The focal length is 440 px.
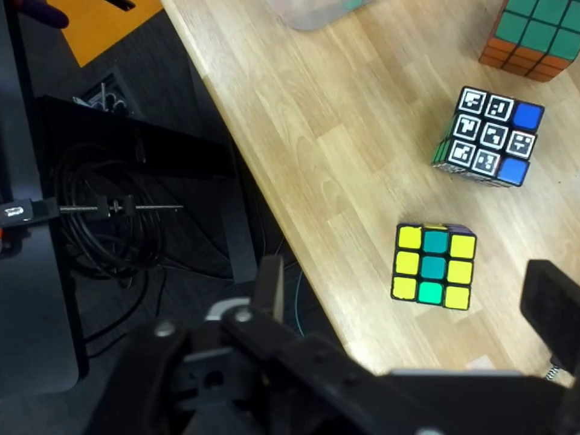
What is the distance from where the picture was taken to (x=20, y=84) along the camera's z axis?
1.416 feet

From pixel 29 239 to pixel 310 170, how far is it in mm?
268

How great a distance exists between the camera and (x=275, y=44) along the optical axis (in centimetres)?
37.7

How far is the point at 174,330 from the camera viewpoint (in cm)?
10.9

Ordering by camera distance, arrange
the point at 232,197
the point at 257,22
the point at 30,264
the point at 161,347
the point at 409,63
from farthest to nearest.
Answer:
the point at 232,197 > the point at 30,264 > the point at 257,22 > the point at 409,63 > the point at 161,347

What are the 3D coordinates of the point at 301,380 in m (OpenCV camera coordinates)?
(0.002, 0.031, 0.086)

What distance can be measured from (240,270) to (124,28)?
2.311ft

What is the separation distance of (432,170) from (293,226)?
0.408 feet

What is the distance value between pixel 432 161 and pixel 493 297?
0.119 meters

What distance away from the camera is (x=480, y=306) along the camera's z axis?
1.127 feet

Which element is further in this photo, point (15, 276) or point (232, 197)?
point (232, 197)

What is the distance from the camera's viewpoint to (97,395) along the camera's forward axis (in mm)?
1264

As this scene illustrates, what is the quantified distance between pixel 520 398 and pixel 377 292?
28.0 cm

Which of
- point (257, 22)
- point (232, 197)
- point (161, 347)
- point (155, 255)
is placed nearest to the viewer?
point (161, 347)

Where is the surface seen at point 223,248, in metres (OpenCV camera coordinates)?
(-0.168, 0.079, 1.155)

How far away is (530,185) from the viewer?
13.04 inches

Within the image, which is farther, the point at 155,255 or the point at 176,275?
the point at 176,275

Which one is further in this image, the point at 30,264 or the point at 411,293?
the point at 30,264

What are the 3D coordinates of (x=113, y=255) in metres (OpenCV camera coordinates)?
(-0.185, 0.040, 0.485)

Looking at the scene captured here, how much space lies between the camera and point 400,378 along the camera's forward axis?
0.094 m

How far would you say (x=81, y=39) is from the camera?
122.0cm

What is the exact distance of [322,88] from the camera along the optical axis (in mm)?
369

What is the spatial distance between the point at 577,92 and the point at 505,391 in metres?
0.317
